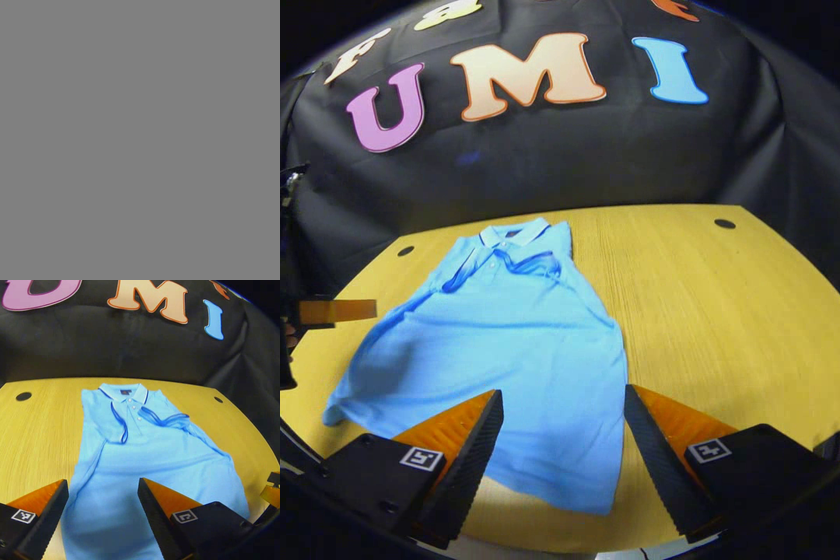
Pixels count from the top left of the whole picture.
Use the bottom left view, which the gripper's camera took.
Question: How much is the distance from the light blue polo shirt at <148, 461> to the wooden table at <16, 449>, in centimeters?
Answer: 24.9

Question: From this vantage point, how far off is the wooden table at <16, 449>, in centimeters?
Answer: 17.8

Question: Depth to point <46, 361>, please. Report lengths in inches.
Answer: 14.3

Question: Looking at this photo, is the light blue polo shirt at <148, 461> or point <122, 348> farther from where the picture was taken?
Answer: point <122, 348>

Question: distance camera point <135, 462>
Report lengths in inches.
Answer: 9.3

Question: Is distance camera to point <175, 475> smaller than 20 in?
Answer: Yes.

